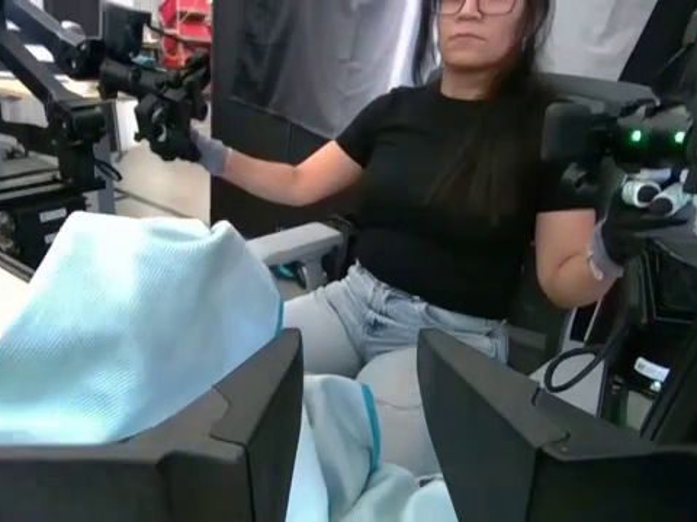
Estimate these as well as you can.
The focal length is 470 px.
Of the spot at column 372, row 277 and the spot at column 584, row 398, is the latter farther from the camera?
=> No.
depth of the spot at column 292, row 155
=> 249.5 cm.
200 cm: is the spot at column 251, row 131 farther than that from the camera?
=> Yes.
